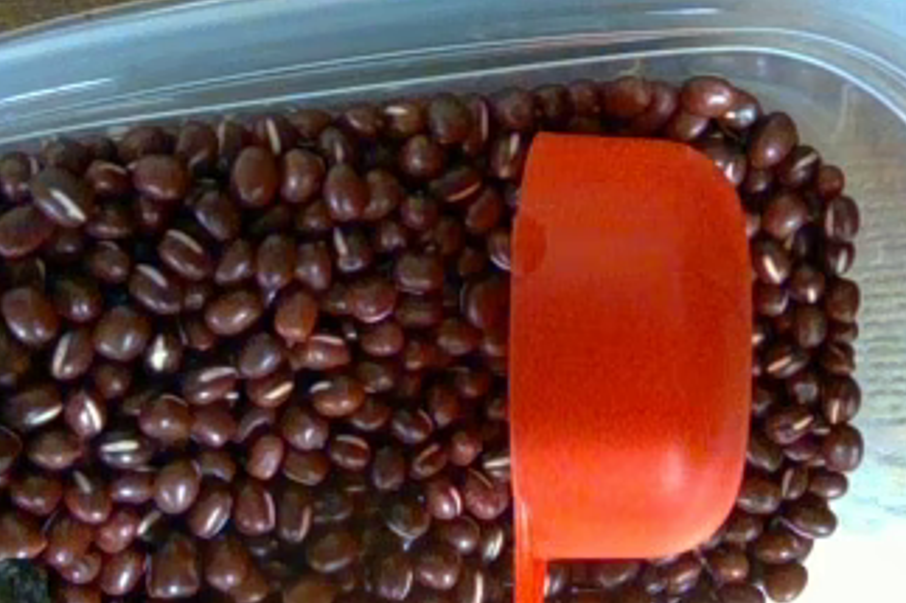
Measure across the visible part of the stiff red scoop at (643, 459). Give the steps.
True size: about 2.8 cm
Edge pixels: (511, 459), (744, 459)
Size in pixels = 744 - 511 = 233 px
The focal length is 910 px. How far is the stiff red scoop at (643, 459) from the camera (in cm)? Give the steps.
Depth = focal length * true size / size in pixels = 910 * 2.8 / 233 = 10.9 cm
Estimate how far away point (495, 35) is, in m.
0.099
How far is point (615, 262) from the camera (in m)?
0.105
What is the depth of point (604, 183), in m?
0.110
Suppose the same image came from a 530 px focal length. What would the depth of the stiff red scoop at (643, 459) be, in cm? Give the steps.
Depth = focal length * true size / size in pixels = 530 * 2.8 / 233 = 6.4 cm
